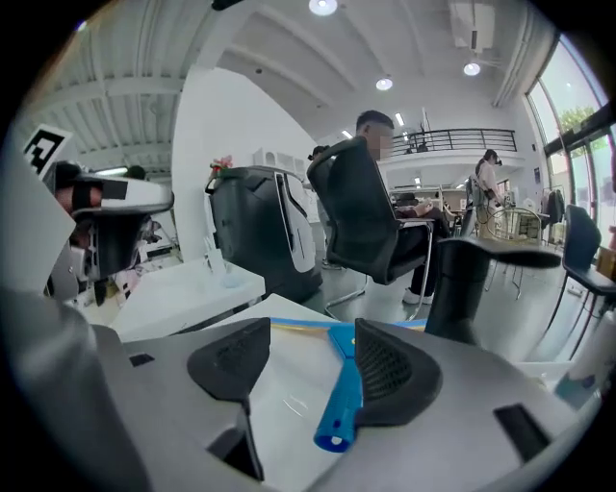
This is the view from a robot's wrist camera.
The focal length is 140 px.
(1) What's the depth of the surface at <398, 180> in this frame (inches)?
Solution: 210.0 inches or so.
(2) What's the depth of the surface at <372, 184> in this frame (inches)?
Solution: 20.5 inches or so.
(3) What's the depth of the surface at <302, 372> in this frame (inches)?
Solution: 6.3 inches or so.
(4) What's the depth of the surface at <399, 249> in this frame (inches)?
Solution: 26.2 inches or so.
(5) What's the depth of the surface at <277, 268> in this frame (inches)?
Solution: 40.3 inches or so.
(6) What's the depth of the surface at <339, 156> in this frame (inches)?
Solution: 21.1 inches or so.
